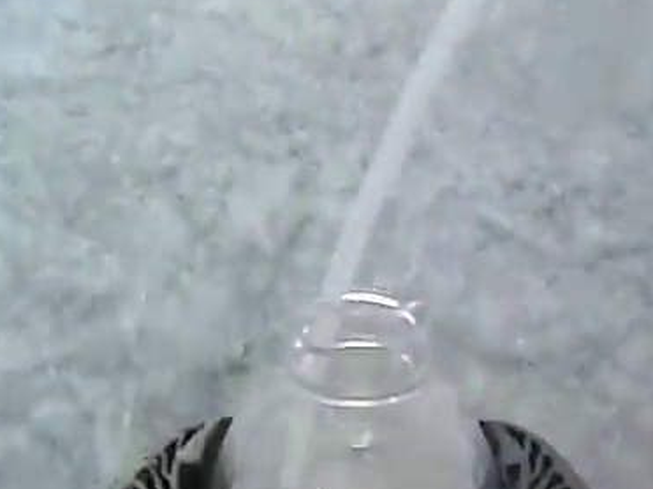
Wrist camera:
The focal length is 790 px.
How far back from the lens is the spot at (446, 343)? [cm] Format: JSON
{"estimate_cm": 28.1}
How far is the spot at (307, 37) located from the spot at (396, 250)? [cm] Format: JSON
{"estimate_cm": 12.3}
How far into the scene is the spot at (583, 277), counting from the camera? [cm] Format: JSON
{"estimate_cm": 30.7}
